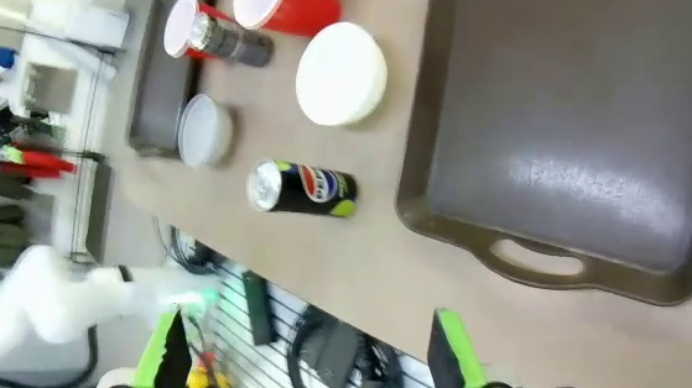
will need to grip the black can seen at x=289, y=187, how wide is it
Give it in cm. 4.6 centimeters
